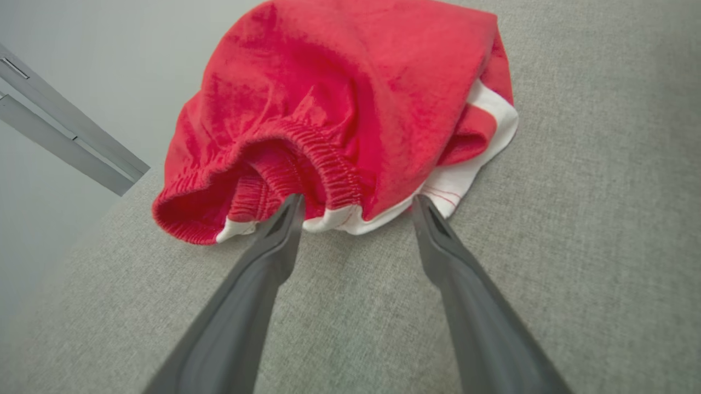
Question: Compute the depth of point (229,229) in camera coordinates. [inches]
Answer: 5.5 in

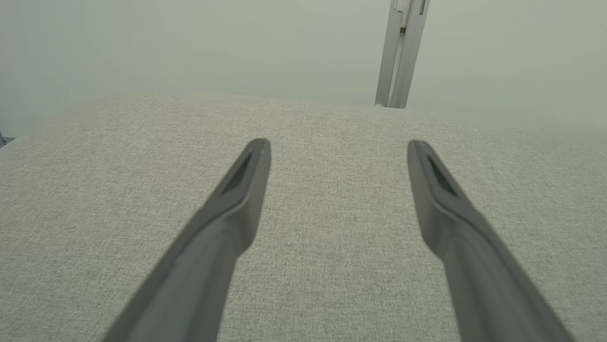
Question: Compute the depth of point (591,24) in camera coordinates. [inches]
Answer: 27.2 in

